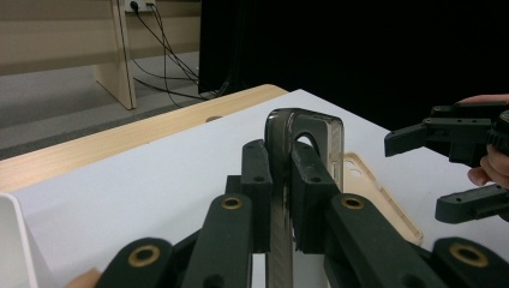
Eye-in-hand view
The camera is twenty-four centimetres above the tabletop.
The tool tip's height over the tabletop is seventeen centimetres.
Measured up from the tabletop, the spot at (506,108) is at seventeen centimetres.
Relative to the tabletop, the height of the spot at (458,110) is sixteen centimetres.
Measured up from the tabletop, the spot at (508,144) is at fifteen centimetres.
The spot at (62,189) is zero centimetres above the tabletop.
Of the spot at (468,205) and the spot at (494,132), the spot at (468,205) is lower.
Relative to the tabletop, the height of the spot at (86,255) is zero centimetres.
